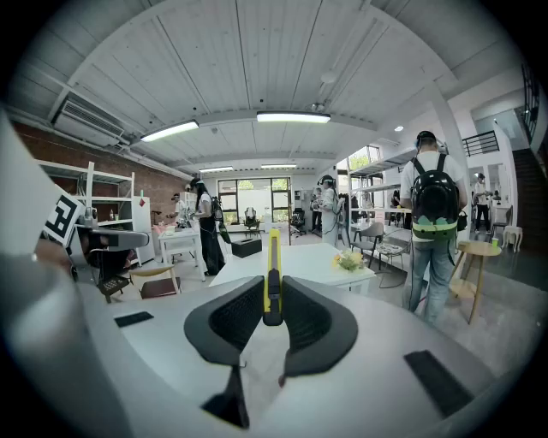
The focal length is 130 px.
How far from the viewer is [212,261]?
1827 mm

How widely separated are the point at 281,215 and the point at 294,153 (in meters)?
2.108

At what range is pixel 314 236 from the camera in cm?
440.4

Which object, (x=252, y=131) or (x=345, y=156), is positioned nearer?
(x=252, y=131)

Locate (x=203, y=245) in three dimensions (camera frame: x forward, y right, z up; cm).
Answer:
(180.9, -112.7, -43.1)

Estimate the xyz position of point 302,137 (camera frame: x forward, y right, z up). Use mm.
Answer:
(2915, 648, 2003)

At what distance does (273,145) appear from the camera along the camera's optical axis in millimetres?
3374

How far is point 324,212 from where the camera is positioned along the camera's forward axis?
2.027m

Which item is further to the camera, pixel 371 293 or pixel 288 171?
pixel 288 171

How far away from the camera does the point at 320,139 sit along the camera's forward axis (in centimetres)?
296.6

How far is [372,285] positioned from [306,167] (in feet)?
13.490

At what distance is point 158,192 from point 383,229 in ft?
18.772

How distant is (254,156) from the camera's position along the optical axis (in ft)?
12.129

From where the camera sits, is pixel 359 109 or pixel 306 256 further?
pixel 359 109

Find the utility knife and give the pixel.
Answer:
[271, 275]

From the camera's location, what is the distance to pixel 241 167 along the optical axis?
4.339 m

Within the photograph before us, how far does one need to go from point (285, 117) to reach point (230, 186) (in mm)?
3294

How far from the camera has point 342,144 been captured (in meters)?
3.160
